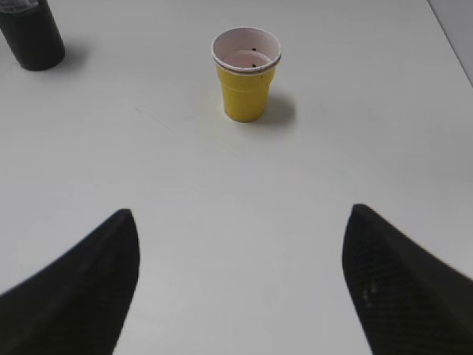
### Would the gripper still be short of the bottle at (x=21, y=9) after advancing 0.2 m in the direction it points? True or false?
True

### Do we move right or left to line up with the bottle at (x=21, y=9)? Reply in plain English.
With respect to the fingers, the bottle at (x=21, y=9) is located on the left.

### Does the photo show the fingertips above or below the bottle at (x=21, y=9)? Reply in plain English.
The fingertips appear below the bottle at (x=21, y=9) in the photo.

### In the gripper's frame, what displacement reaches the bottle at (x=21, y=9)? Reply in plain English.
The TCP reaches the bottle at (x=21, y=9) after a tool-frame translation of 0.232 m left, 0.044 m up and 0.355 m forward.

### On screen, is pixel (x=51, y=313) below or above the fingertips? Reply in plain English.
Pixel (x=51, y=313) appears below the fingertips in the shot.

